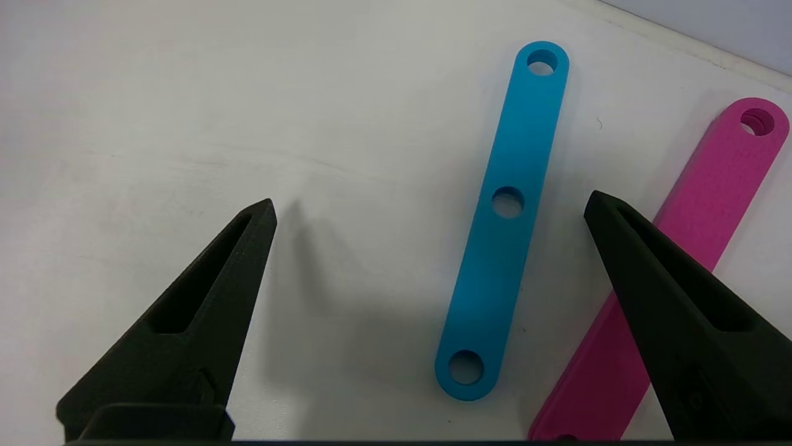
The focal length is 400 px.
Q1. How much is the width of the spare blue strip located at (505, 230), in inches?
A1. 0.7in

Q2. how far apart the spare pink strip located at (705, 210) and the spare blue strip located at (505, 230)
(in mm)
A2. 59mm

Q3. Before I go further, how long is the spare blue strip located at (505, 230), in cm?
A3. 11.8cm

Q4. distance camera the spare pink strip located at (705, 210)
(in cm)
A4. 11.8cm

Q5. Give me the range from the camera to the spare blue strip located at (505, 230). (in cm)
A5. 12.1cm

